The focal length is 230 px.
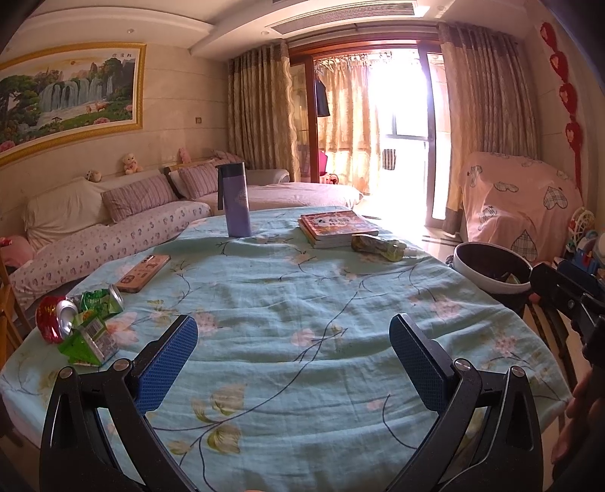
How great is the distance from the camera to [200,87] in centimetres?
227.0

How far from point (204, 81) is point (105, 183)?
1.809 metres

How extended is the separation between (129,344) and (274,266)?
29.4 centimetres

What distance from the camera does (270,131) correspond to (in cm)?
250.0

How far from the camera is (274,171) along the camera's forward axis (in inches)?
98.03

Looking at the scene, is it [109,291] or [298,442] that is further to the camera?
[109,291]

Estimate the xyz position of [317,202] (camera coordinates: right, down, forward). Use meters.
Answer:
(0.177, -0.312, 1.551)

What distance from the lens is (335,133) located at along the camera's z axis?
3.519m

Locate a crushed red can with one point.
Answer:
(51,318)

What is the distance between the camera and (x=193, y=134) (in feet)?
7.896

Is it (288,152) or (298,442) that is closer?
(298,442)

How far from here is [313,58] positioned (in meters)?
2.069

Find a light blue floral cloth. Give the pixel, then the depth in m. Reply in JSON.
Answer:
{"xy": [302, 302], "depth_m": 0.329}

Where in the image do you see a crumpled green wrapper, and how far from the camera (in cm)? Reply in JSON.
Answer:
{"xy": [378, 246], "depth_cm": 45.8}

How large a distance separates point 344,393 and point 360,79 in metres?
4.072

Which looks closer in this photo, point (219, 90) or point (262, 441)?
point (262, 441)

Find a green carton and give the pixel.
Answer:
(88,342)

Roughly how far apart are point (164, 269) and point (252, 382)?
0.354 metres

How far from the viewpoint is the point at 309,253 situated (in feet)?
1.599

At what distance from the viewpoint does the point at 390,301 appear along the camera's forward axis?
316 millimetres

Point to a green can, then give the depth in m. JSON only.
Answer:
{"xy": [100, 300], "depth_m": 0.290}

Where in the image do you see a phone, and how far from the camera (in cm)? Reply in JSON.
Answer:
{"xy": [143, 273], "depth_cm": 42.1}

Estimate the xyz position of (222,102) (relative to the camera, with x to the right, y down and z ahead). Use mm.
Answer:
(-934, -1980, 2608)
